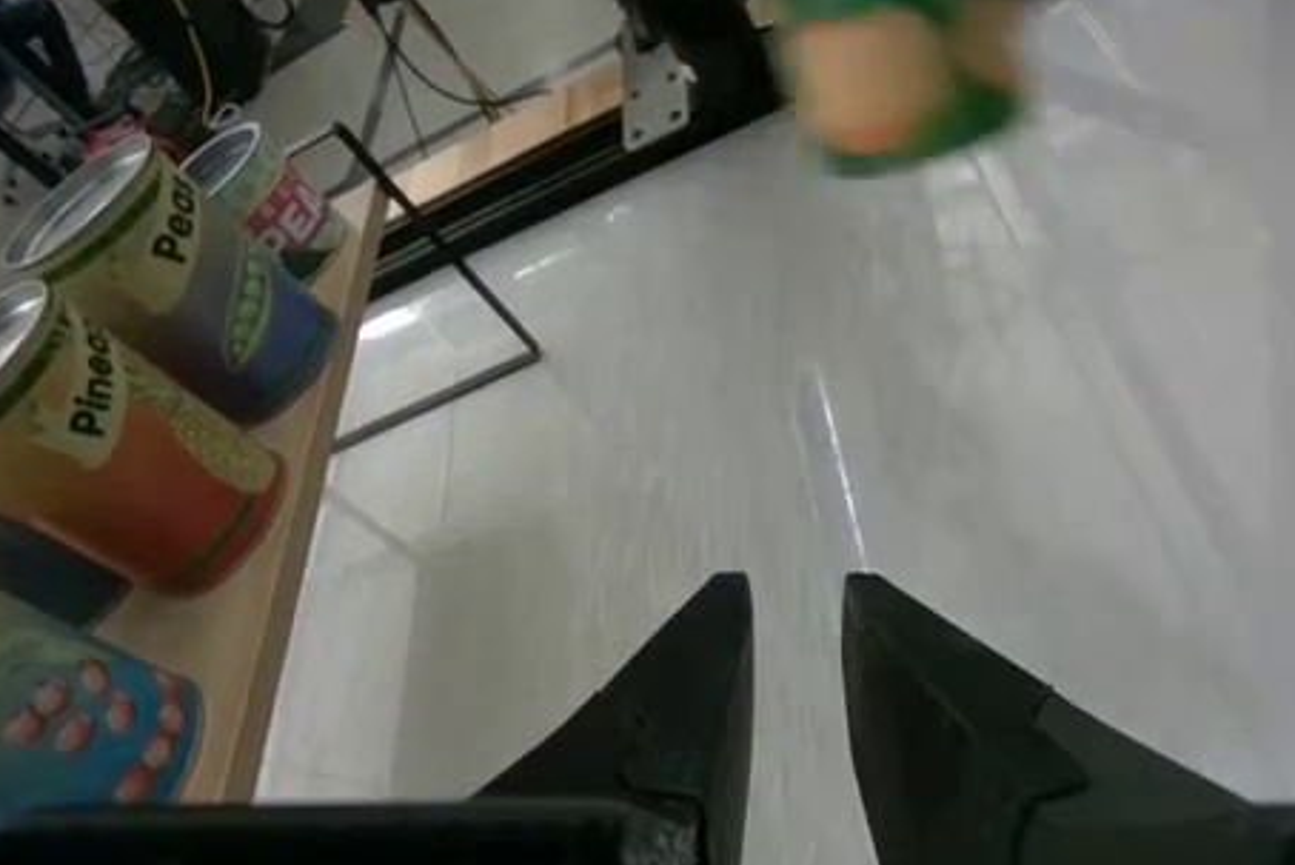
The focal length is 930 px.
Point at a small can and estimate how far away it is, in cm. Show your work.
Location: (35, 415)
Endpoints: (34, 524), (149, 368)
Size in pixels = √((149 - 34)² + (524 - 368)²) = 194 px
Physical size ≈ 5.9 cm
Distance = focal length · physical size / size in pixels = 930 · 5.9 / 194 = 28.3 cm
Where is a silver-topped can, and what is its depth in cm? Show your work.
Location: (238, 167)
Endpoints: (211, 137), (332, 258)
Size in pixels = √((332 - 211)² + (258 - 137)²) = 171 px
Physical size ≈ 7.5 cm
Distance = focal length · physical size / size in pixels = 930 · 7.5 / 171 = 40.8 cm
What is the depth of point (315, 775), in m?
0.456
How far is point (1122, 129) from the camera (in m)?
0.467
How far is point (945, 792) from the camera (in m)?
0.071
